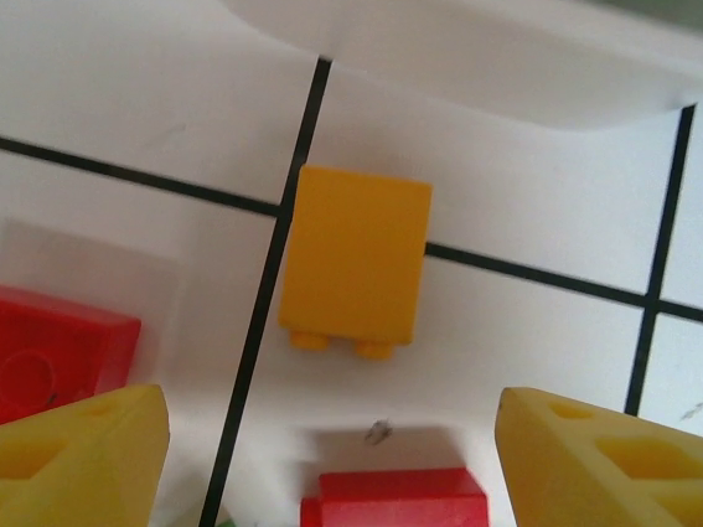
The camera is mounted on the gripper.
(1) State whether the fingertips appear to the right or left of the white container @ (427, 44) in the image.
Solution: left
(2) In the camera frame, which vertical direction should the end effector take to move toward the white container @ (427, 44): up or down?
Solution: up
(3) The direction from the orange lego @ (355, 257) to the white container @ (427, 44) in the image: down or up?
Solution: up
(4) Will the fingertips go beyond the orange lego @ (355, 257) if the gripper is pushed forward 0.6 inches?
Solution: no
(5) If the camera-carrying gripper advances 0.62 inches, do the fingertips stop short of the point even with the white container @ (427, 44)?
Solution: yes
